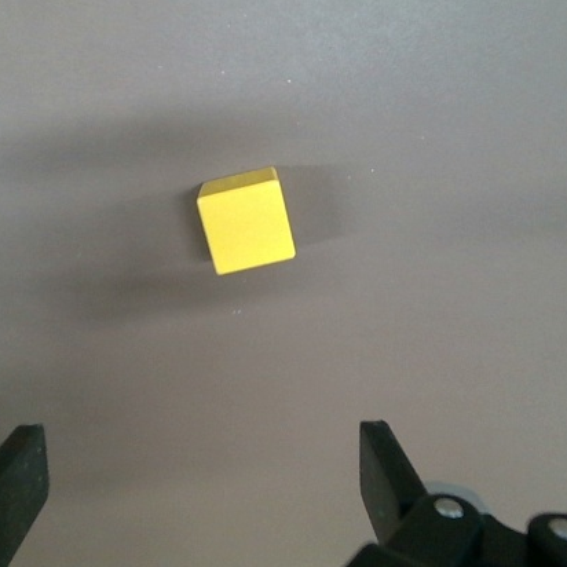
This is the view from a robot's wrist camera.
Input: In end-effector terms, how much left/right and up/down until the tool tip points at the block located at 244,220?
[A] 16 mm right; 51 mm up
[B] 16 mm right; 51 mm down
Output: [A]
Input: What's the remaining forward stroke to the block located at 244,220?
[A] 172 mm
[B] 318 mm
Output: [A]
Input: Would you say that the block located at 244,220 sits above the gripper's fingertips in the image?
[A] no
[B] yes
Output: [B]
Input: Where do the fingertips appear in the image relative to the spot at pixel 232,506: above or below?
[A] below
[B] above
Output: [B]
